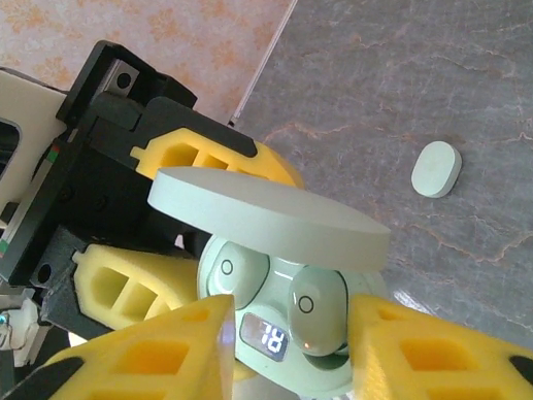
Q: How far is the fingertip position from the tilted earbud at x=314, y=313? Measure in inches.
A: The fingertips are 0.2 inches from the tilted earbud at x=314, y=313.
